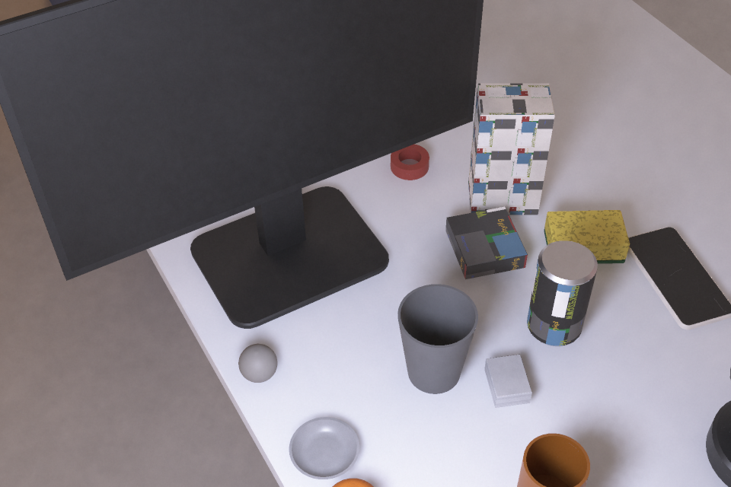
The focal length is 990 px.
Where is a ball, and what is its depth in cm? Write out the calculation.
Position in the image: (257, 363)
Opposite edges: (238, 363), (277, 363)
Size in pixels = 277 - 238 = 39 px
Real size ≈ 4.4 cm
Distance = focal length * real size / size in pixels = 990 * 4.4 / 39 = 111.7 cm
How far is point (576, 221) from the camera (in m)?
1.257
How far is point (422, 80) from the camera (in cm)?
117.2
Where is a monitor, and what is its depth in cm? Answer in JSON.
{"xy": [229, 129], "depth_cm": 107.2}
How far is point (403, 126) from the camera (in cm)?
121.1
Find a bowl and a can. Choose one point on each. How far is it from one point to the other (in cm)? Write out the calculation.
Bowl: pixel (324, 448), depth ≈ 108.0 cm
Can: pixel (561, 292), depth ≈ 109.4 cm
Offset in the image plane ≈ 31.3 cm
Depth offset = 109.4 - 108.0 = 1.4 cm
Straight-line distance = sqrt(offset in the image plane^2 + depth offset^2) = sqrt(31.3^2 + 1.4^2) = 31.3 cm
